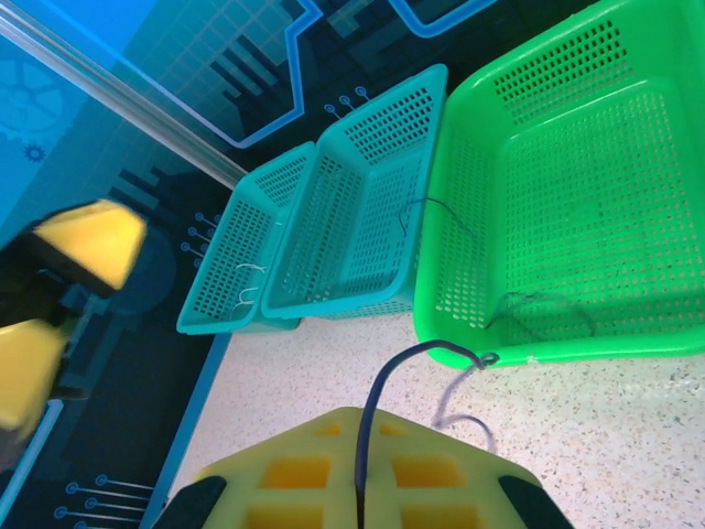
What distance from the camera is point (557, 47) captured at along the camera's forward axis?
0.47 m

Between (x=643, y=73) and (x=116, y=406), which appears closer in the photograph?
(x=643, y=73)

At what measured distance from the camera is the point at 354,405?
53.9 centimetres

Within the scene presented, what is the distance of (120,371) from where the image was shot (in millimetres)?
779

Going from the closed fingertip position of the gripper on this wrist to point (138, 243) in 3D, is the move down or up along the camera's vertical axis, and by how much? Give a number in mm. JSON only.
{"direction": "up", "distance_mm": 50}

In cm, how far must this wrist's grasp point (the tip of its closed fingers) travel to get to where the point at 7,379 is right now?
15.2

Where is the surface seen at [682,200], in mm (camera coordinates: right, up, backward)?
(293, 61, -380)

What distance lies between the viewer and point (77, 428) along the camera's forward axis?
0.72 meters

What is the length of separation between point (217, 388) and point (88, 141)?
1.674ft

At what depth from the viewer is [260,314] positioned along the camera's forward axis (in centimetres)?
61.5

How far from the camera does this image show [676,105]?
420 mm

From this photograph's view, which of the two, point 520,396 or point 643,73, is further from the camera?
point 643,73

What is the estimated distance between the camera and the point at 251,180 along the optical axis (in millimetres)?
892

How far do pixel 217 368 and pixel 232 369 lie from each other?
6.9 cm

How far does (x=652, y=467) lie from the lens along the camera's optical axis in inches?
12.30

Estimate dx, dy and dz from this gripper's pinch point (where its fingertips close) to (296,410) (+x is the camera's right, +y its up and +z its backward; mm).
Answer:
(-82, -165, -516)

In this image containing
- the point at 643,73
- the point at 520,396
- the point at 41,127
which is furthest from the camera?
the point at 41,127

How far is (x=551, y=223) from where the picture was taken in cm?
46.1

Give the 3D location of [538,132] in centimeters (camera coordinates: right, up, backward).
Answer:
(23.0, 17.0, -53.6)

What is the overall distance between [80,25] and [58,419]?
2.144 feet

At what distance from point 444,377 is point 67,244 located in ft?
1.21

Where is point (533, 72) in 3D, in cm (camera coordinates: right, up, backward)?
(20.9, 22.9, -49.7)

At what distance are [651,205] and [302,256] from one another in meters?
0.44

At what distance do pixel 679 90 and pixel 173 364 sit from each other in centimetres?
87.6

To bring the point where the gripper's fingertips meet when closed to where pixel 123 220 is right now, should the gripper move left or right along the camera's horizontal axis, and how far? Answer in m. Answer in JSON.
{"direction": "left", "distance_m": 0.135}

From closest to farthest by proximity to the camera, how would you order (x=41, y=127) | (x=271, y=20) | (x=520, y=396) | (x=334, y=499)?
(x=334, y=499), (x=520, y=396), (x=271, y=20), (x=41, y=127)
